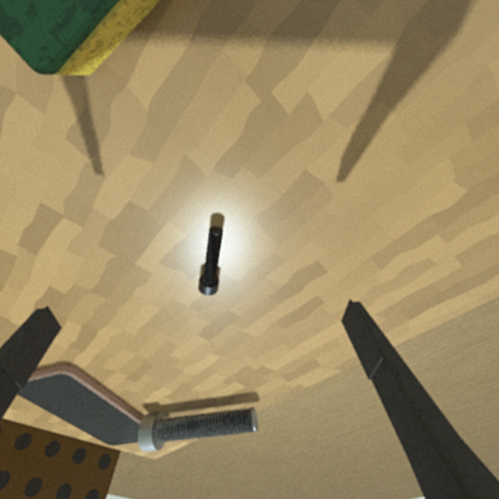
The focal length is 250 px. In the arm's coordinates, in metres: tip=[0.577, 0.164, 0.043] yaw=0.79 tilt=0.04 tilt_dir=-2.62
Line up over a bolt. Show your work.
Bolt: pixel (211, 263)
Going straight down, the gripper lands at: (211, 245)
Gap right in the picture ~ -0.001 m
Gap up in the picture ~ -0.012 m
Picture right, in the arm's axes = (cos(yaw), sin(yaw)) = (cos(0.79), sin(0.79)) = (0.704, 0.710)
Picture up, in the arm's axes = (-sin(yaw), cos(yaw)) = (-0.710, 0.704)
Move = gap right * picture right + gap up * picture up = -0.001 * (0.704, 0.710) + (-0.012) * (-0.710, 0.704) = (0.008, -0.009) m
New position = tip + move = (0.577, 0.164) + (0.008, -0.009) = (0.585, 0.155) m
Distance to move = sqrt(0.008**2 + (-0.009)**2) = 0.012 m
Already lined up (within 0.02 m)? 0.012 < 0.02, so yes
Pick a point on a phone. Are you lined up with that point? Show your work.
Phone: pixel (83, 404)
Going straight down, the gripper lands at: (211, 245)
Gap right in the picture ~ -0.132 m
Gap up in the picture ~ -0.188 m
Picture right, in the arm's axes = (cos(yaw), sin(yaw)) = (cos(0.79), sin(0.79)) = (0.704, 0.710)
Picture up, in the arm's axes = (-sin(yaw), cos(yaw)) = (-0.710, 0.704)
Move = gap right * picture right + gap up * picture up = -0.132 * (0.704, 0.710) + (-0.188) * (-0.710, 0.704) = (0.041, -0.226) m
New position = tip + move = (0.577, 0.164) + (0.041, -0.226) = (0.618, -0.062) m
Distance to move = sqrt(0.041**2 + (-0.226)**2) = 0.230 m
Lined up (within 0.02 m)? 0.230 >= 0.02, so no
